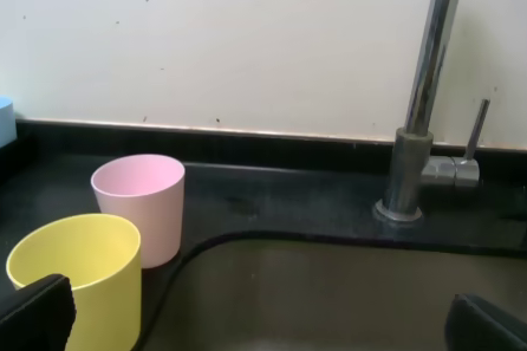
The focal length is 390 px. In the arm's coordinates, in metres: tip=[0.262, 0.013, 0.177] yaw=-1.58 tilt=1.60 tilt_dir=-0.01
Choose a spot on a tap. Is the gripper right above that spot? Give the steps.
Tap: pixel (417, 169)
Going straight down, the gripper lands: below the image
Gap right in the image ≈ 0.161 m
Gap up in the image ≈ 0.292 m
Image right, in the arm's axes = (cos(yaw), sin(yaw)) = (cos(-1.58), sin(-1.58)) = (-0.009, -1.000)
Image up, in the arm's axes = (-sin(yaw), cos(yaw)) = (1.000, -0.009)
Move = gap right × image right + gap up × image up = 0.161 × (-0.009, -1.000) + 0.292 × (1.000, -0.009) = (0.291, -0.164) m
New position = tip + move = (0.262, 0.013) + (0.291, -0.164) = (0.553, -0.151) m
Length of the move = √(0.291² + (-0.164)²) = 0.334 m
Lined up (within 0.02 m)? 0.334 ≥ 0.02, so no
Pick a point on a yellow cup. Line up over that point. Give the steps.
Yellow cup: pixel (84, 247)
Going straight down, the gripper lands: below the image
Gap right in the image ≈ -0.130 m
Gap up in the image ≈ 0.147 m
Image right, in the arm's axes = (cos(yaw), sin(yaw)) = (cos(-1.58), sin(-1.58)) = (-0.009, -1.000)
Image up, in the arm's axes = (-sin(yaw), cos(yaw)) = (1.000, -0.009)
Move = gap right × image right + gap up × image up = -0.130 × (-0.009, -1.000) + 0.147 × (1.000, -0.009) = (0.148, 0.129) m
New position = tip + move = (0.262, 0.013) + (0.148, 0.129) = (0.410, 0.142) m
Length of the move = √(0.148² + 0.129²) = 0.196 m
Lined up before the move (within 0.02 m)? 0.196 ≥ 0.02, so no
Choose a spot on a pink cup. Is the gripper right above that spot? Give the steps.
Pink cup: pixel (138, 181)
Going straight down, the gripper lands: below the image
Gap right in the image ≈ -0.118 m
Gap up in the image ≈ 0.241 m
Image right, in the arm's axes = (cos(yaw), sin(yaw)) = (cos(-1.58), sin(-1.58)) = (-0.009, -1.000)
Image up, in the arm's axes = (-sin(yaw), cos(yaw)) = (1.000, -0.009)
Move = gap right × image right + gap up × image up = -0.118 × (-0.009, -1.000) + 0.241 × (1.000, -0.009) = (0.242, 0.116) m
New position = tip + move = (0.262, 0.013) + (0.242, 0.116) = (0.504, 0.129) m
Length of the move = √(0.242² + 0.116²) = 0.268 m
Lined up (within 0.02 m)? 0.268 ≥ 0.02, so no
